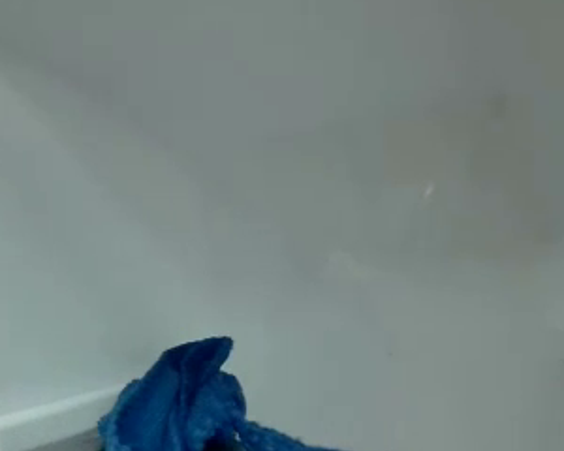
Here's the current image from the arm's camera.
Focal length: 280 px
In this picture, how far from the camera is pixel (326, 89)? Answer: 0.182 meters
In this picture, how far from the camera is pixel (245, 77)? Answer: 0.191 meters
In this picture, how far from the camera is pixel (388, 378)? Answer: 0.150 meters
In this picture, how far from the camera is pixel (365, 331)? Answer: 0.159 meters
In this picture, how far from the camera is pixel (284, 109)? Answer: 0.185 meters
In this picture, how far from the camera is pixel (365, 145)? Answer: 0.174 meters
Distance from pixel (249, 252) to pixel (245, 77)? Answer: 0.117 meters
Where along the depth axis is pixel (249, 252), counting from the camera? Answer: 0.179 meters
